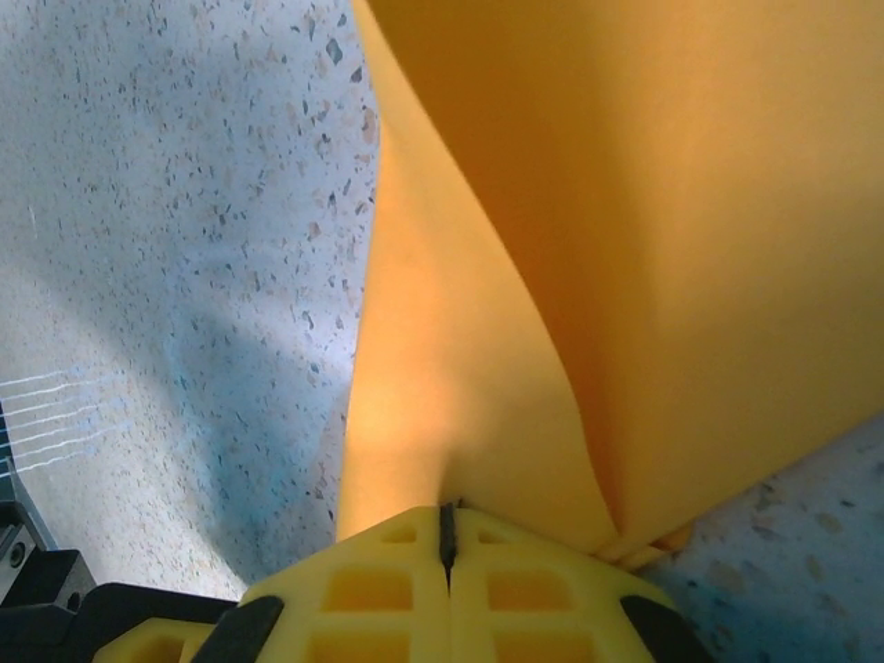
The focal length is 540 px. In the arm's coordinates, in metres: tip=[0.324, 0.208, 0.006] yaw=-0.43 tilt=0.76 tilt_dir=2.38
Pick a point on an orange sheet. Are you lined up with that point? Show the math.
Orange sheet: pixel (625, 314)
Going straight down, the gripper lands at: (455, 535)
Gap right in the picture: about 0.029 m
Gap up in the picture: about 0.043 m
Picture right, in the arm's axes = (cos(yaw), sin(yaw)) = (cos(-0.43), sin(-0.43)) = (0.909, -0.417)
Picture up, in the arm's axes = (-sin(yaw), cos(yaw)) = (0.417, 0.909)
Move = gap right * picture right + gap up * picture up = 0.029 * (0.909, -0.417) + 0.043 * (0.417, 0.909) = (0.044, 0.027) m
Goal = tip + move = (0.324, 0.208) + (0.044, 0.027) = (0.368, 0.235) m
Length of the move = sqrt(0.044^2 + 0.027^2) = 0.052 m
Lined up (within 0.02 m)? 0.052 >= 0.02, so no
